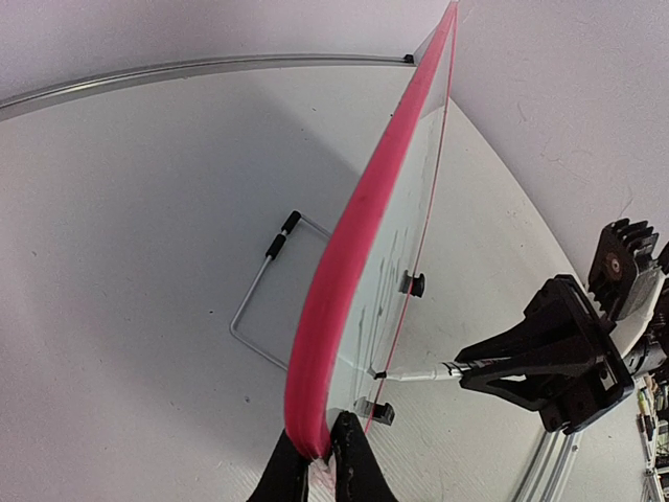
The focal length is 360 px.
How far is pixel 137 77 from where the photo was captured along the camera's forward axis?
15.42 inches

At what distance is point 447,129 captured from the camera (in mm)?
702

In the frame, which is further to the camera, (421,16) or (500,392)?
(421,16)

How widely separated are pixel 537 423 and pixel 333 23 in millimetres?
764

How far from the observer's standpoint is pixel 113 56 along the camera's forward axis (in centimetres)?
36.4

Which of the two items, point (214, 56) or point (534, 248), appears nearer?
point (214, 56)

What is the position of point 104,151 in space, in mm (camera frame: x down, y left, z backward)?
(-98, 233, -316)

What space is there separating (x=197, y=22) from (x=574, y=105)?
77.0 cm

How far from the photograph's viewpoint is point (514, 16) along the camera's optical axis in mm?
633

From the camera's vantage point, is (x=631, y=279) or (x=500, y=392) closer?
(x=631, y=279)

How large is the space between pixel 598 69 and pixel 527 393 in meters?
0.749

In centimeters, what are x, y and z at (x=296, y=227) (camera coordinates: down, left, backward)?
(-1.9, 3.2, -38.9)

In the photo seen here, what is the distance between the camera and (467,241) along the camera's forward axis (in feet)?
1.758

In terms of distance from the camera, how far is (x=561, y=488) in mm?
374

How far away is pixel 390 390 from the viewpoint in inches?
13.55

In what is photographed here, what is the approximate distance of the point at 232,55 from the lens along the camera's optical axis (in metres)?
0.510

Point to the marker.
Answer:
[429,370]

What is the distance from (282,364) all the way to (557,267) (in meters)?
0.670
